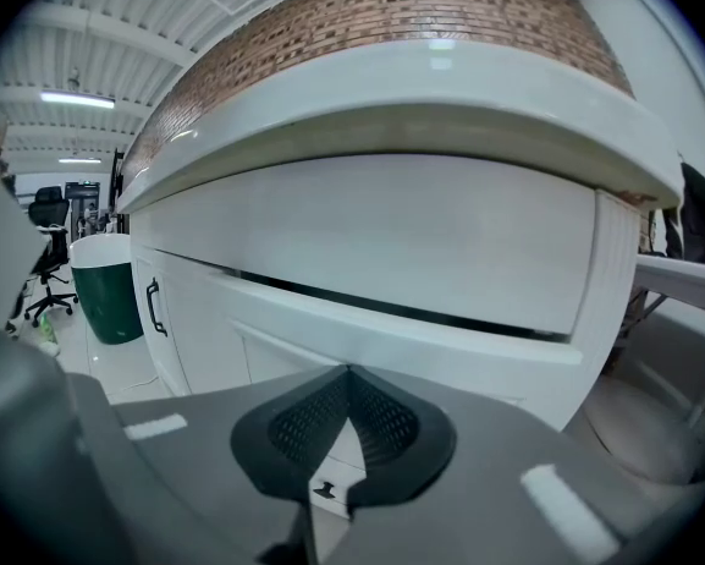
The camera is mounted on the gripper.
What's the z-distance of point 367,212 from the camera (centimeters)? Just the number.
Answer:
10.3
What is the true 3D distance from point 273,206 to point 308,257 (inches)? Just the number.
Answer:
1.9
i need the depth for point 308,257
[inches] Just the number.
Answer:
4.9
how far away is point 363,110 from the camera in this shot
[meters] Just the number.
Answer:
0.063
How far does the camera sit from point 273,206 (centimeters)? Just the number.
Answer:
12.6
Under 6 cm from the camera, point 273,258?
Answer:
no
